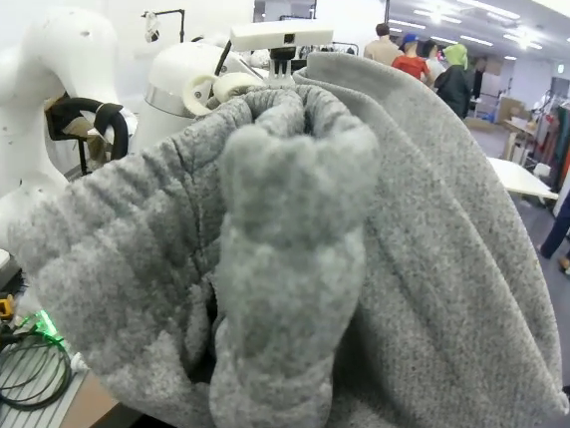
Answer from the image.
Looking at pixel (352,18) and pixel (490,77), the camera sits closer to pixel (352,18).
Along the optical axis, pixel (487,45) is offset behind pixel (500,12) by 4 ft.
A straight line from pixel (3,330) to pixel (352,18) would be 15 ft long.
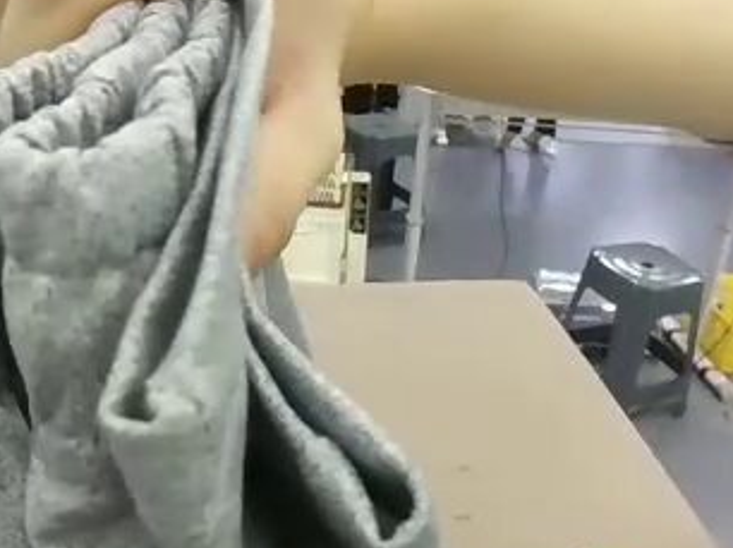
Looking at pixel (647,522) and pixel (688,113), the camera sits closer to pixel (688,113).
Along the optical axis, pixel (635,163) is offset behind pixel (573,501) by 12 ft.
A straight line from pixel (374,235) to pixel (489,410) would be 8 ft long.
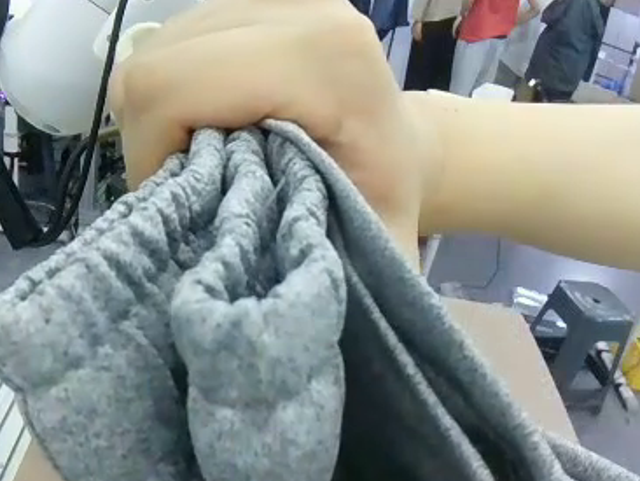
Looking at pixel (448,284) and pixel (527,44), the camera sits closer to pixel (448,284).
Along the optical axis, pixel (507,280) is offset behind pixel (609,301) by 3 ft.
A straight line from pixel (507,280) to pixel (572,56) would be 6 ft long.
